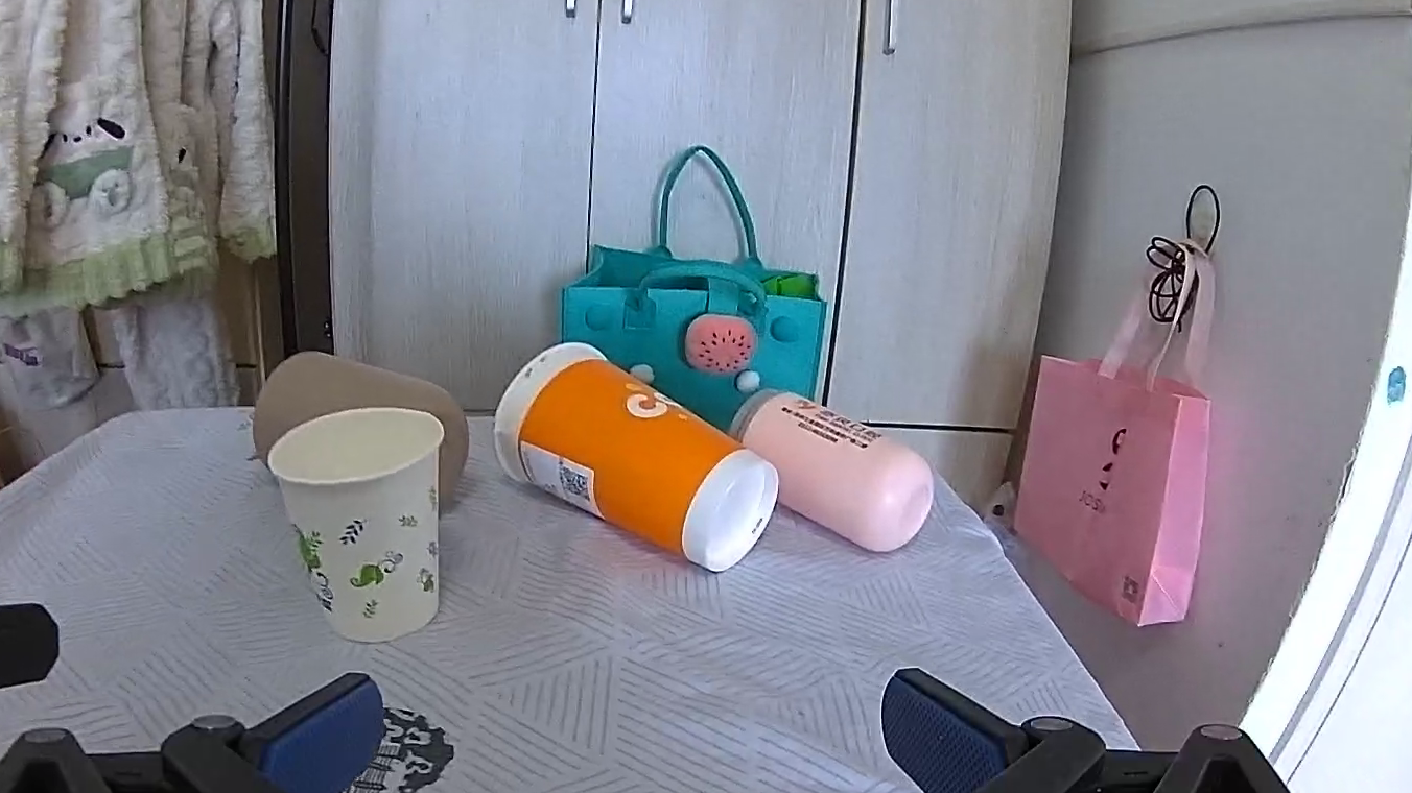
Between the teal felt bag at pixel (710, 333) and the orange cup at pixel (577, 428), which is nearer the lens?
the orange cup

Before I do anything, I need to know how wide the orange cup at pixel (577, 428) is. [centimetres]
about 7 cm

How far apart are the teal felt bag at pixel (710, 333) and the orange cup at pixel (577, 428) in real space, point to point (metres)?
about 0.46 m

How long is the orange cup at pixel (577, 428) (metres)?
about 0.15 m

